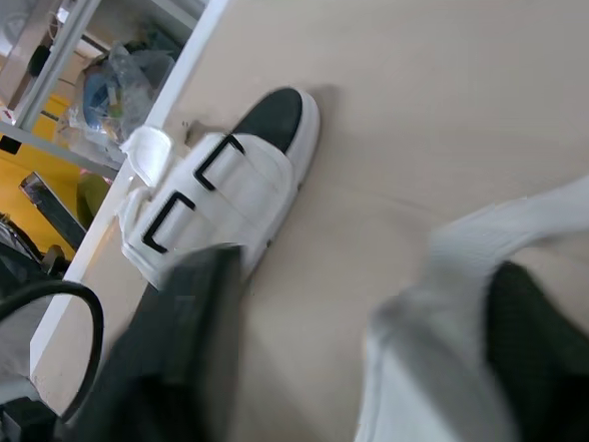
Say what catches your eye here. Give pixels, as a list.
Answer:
- white strap (433, 307)

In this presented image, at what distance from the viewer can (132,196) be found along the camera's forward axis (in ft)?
0.982

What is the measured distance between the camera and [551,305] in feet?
0.225

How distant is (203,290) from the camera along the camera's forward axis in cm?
7.1

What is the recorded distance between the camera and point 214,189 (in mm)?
239

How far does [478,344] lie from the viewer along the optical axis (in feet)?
0.246

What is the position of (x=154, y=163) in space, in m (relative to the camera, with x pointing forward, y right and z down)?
(0.354, -0.125, -0.051)

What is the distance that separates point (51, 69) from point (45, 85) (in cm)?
4.5

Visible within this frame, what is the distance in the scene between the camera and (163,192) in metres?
0.242

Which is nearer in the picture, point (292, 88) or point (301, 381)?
point (301, 381)

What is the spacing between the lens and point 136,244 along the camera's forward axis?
0.779 feet

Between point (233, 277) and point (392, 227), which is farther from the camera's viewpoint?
point (392, 227)

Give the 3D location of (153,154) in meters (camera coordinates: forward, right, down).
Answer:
(0.358, -0.128, -0.060)

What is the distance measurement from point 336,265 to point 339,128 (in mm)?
97

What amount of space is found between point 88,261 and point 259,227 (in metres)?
0.408

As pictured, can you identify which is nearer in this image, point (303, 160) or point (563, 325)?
point (563, 325)

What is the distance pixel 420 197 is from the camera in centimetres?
18.9

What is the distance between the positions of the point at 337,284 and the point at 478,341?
13.1 centimetres
